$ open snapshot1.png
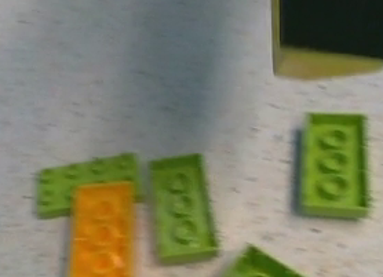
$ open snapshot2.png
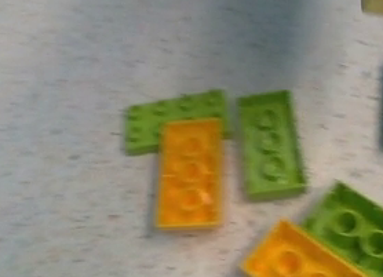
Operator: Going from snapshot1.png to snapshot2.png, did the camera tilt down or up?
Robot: down
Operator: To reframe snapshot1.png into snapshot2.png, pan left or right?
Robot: left
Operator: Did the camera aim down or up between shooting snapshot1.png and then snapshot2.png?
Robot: down
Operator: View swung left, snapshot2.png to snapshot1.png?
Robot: no
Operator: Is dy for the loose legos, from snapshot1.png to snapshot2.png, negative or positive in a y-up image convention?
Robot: positive
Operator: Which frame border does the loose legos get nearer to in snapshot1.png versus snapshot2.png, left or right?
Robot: left
